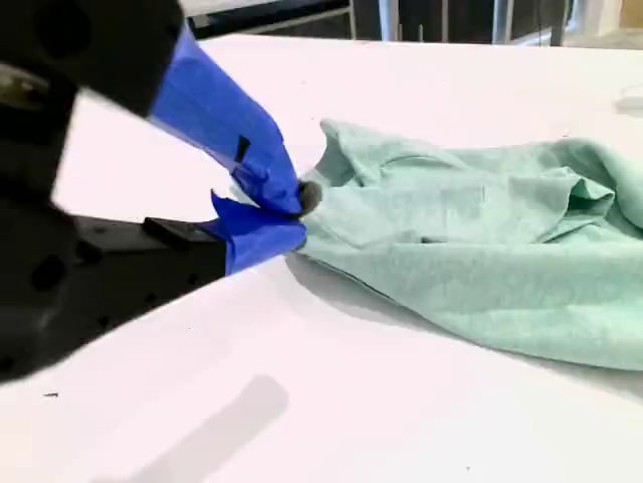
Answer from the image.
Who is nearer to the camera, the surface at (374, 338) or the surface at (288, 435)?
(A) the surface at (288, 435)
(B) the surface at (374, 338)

(A) the surface at (288, 435)

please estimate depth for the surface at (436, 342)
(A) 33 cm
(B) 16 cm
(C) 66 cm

(B) 16 cm

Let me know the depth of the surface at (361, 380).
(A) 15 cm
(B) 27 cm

(A) 15 cm

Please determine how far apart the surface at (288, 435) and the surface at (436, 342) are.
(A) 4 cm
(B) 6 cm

(B) 6 cm

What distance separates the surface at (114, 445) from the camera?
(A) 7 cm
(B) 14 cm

(B) 14 cm

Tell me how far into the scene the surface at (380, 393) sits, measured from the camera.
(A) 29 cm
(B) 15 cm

(B) 15 cm

